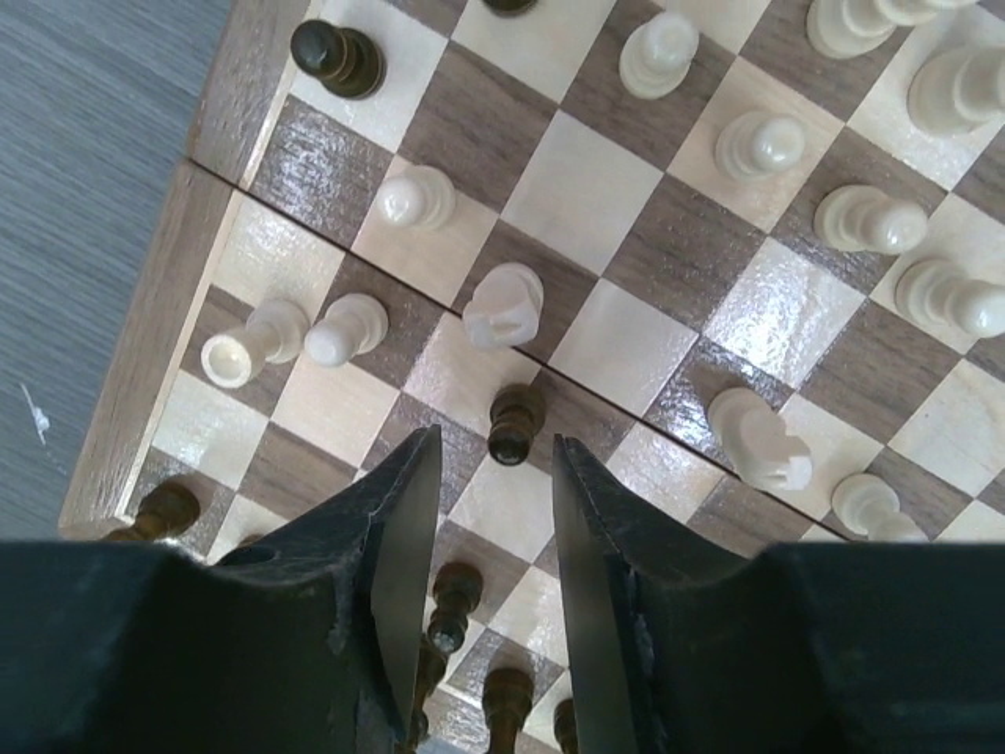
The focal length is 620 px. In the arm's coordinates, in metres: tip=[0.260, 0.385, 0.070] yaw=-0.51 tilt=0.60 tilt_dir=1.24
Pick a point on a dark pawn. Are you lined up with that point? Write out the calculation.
Dark pawn: at (343, 58)
Going straight down, the gripper lands at: (493, 450)
Offset right in the image ≈ -0.031 m
Offset up in the image ≈ 0.087 m
Image right, in the arm's axes = (cos(yaw), sin(yaw)) = (cos(-0.51), sin(-0.51)) = (0.873, -0.488)
Image up, in the arm's axes = (-sin(yaw), cos(yaw)) = (0.488, 0.873)
Move = offset right × image right + offset up × image up = -0.031 × (0.873, -0.488) + 0.087 × (0.488, 0.873) = (0.015, 0.091) m
Target = tip + move = (0.260, 0.385) + (0.015, 0.091) = (0.275, 0.476) m
Length of the move = √(0.015² + 0.091²) = 0.092 m
Lined up (within 0.02 m)? 0.092 ≥ 0.02, so no
